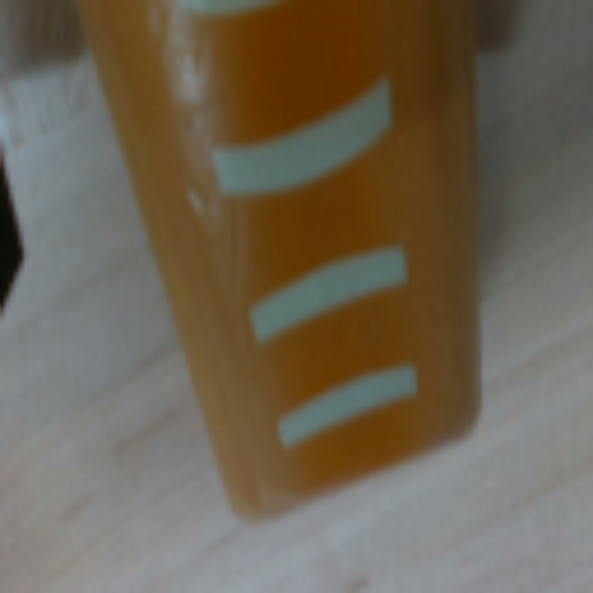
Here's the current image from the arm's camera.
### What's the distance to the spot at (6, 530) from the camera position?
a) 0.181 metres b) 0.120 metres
b)

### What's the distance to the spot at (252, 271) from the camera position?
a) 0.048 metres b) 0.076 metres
b)

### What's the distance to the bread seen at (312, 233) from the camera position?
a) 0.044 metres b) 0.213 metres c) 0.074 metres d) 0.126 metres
c)

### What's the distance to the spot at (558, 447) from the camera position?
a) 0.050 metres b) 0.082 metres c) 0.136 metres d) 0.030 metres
c)

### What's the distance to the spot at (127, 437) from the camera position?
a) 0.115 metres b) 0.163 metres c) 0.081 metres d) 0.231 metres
a)

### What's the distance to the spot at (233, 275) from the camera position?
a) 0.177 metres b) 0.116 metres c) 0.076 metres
c)

